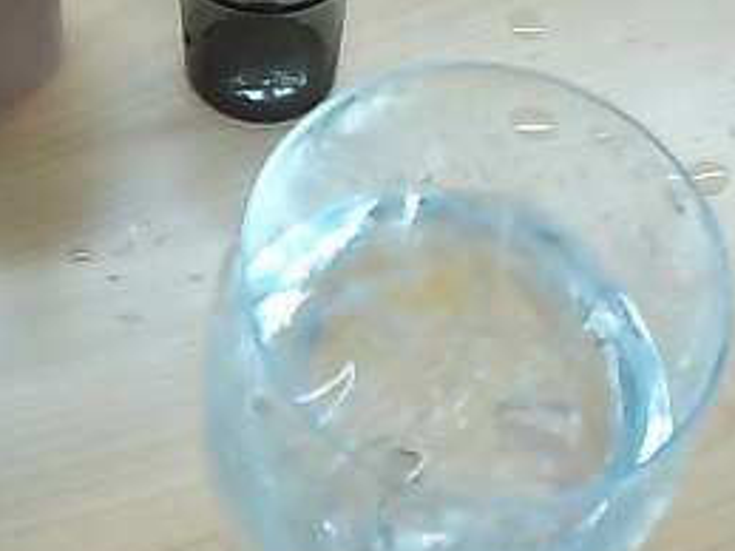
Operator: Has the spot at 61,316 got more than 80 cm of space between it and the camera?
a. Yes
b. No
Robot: b
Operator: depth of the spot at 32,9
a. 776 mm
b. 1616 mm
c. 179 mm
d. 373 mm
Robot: d
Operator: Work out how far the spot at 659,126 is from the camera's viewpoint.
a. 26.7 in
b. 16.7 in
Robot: b
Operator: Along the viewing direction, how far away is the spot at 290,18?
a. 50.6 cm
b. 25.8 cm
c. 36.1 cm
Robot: c
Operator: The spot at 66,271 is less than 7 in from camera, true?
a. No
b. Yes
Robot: a
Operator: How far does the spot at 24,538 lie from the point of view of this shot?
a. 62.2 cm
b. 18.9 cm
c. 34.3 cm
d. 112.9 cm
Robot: c
